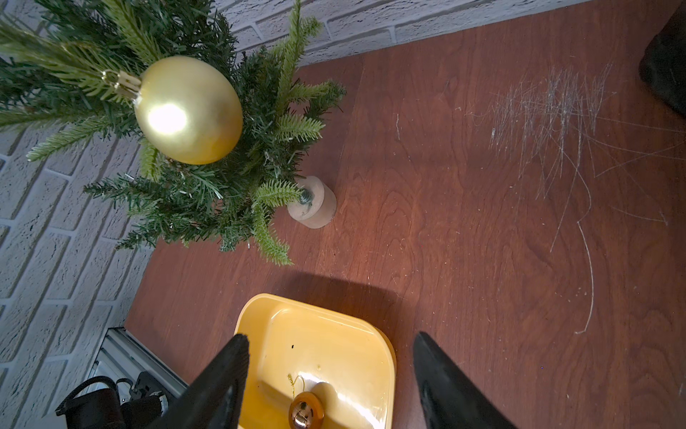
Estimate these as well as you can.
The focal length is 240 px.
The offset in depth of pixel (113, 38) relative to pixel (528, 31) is -8 in.
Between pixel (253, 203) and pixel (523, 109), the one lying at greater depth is pixel (523, 109).
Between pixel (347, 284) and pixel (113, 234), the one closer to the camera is pixel (347, 284).
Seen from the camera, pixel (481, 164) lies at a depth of 13 in.
